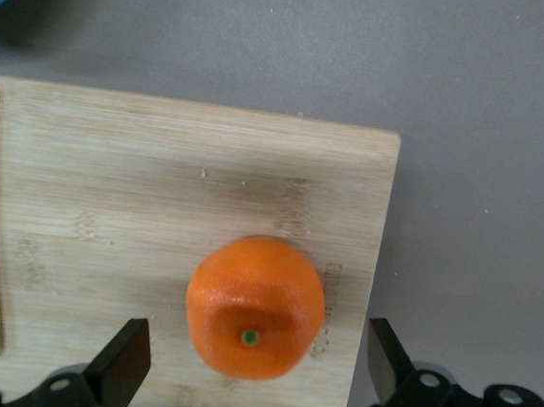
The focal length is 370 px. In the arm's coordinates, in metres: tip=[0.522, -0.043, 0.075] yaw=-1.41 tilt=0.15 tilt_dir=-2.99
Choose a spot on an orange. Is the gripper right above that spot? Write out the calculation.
Orange: at (254, 308)
Going straight down, the gripper lands at: (261, 315)
Gap right in the picture ≈ -0.003 m
Gap up in the picture ≈ 0.004 m
Picture right, in the arm's axes = (cos(yaw), sin(yaw)) = (cos(-1.41), sin(-1.41)) = (0.160, -0.987)
Picture up, in the arm's axes = (-sin(yaw), cos(yaw)) = (0.987, 0.160)
Move = gap right × picture right + gap up × picture up = -0.003 × (0.160, -0.987) + 0.004 × (0.987, 0.160) = (0.003, 0.004) m
Target = tip + move = (0.522, -0.043) + (0.003, 0.004) = (0.525, -0.039) m
Distance to move = √(0.003² + 0.004²) = 0.005 m
Lined up (within 0.02 m)? 0.005 < 0.02, so yes
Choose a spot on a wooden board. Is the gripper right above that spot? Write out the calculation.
Wooden board: at (165, 202)
Going straight down, the gripper lands at: (261, 315)
Gap right in the picture ≈ -0.058 m
Gap up in the picture ≈ 0.041 m
Picture right, in the arm's axes = (cos(yaw), sin(yaw)) = (cos(-1.41), sin(-1.41)) = (0.160, -0.987)
Picture up, in the arm's axes = (-sin(yaw), cos(yaw)) = (0.987, 0.160)
Move = gap right × picture right + gap up × picture up = -0.058 × (0.160, -0.987) + 0.041 × (0.987, 0.160) = (0.031, 0.064) m
Target = tip + move = (0.522, -0.043) + (0.031, 0.064) = (0.553, 0.021) m
Distance to move = √(0.031² + 0.064²) = 0.071 m
Lined up (within 0.02 m)? 0.071 ≥ 0.02, so no
